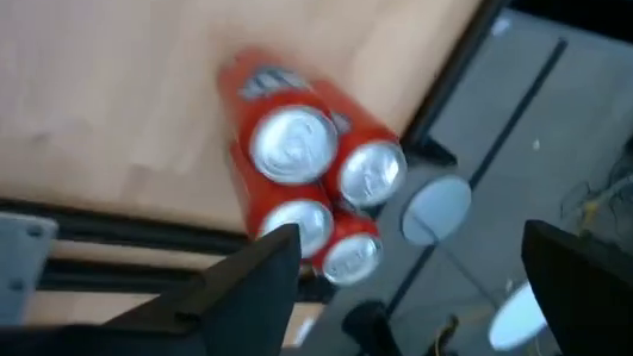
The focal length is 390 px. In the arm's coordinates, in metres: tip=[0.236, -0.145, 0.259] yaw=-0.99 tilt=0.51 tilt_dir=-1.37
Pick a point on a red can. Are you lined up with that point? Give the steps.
Red can: pixel (281, 124)
Spot straight below the gripper: (230, 43)
Offset right in the picture ≈ 0.007 m
Offset up in the picture ≈ -0.028 m
Picture right, in the arm's axes = (cos(yaw), sin(yaw)) = (cos(-0.99), sin(-0.99)) = (0.549, -0.836)
Picture up, in the arm's axes = (-sin(yaw), cos(yaw)) = (0.836, 0.549)
Move = offset right × picture right + offset up × picture up = 0.007 × (0.549, -0.836) + (-0.028) × (0.836, 0.549) = (-0.020, -0.021) m
Target = tip + move = (0.236, -0.145) + (-0.020, -0.021) = (0.216, -0.166) m
Length of the move = √((-0.020)² + (-0.021)²) = 0.029 m
Lined up (within 0.02 m)? 0.029 ≥ 0.02, so no
